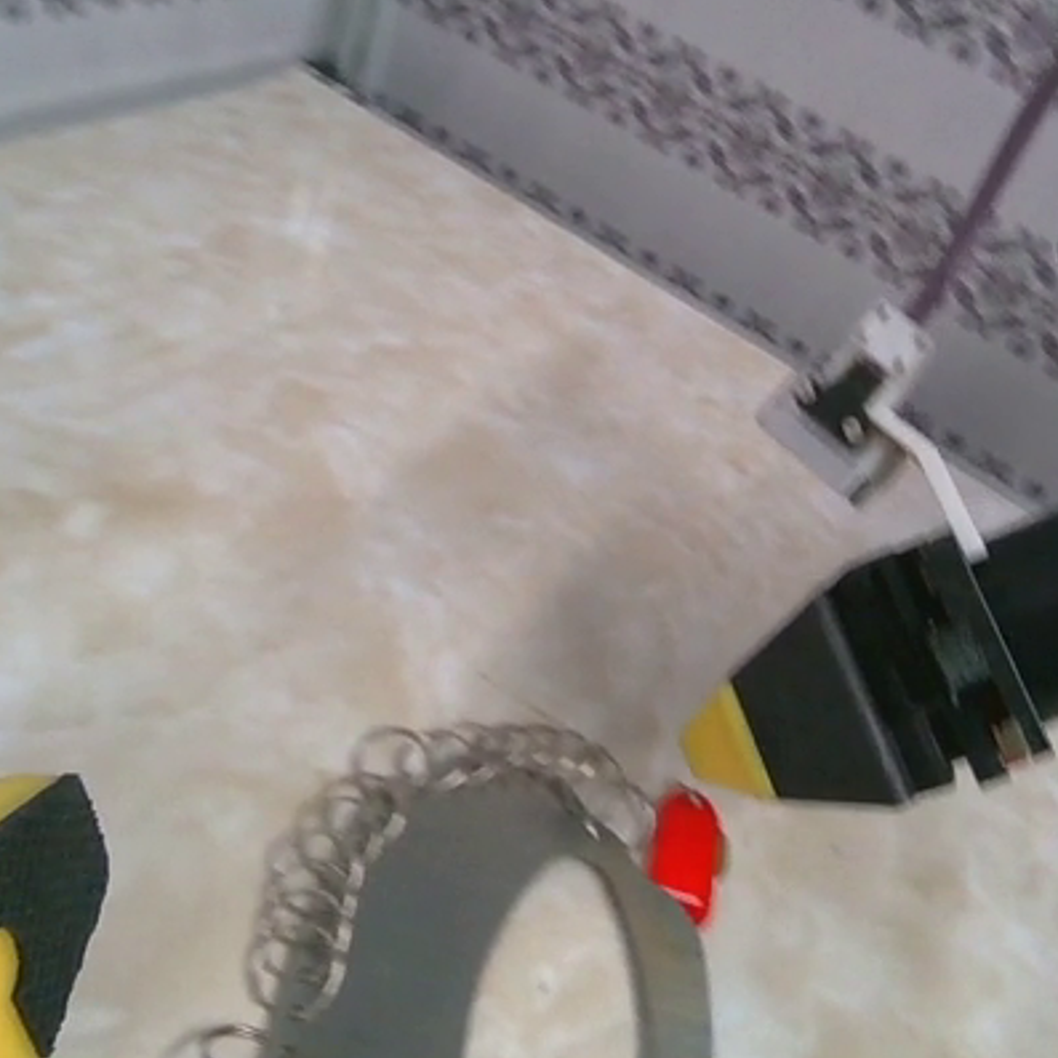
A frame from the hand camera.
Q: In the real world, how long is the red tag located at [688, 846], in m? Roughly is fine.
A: 0.04m
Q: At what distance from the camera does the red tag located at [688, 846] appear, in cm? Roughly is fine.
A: 34cm
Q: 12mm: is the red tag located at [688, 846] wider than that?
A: yes
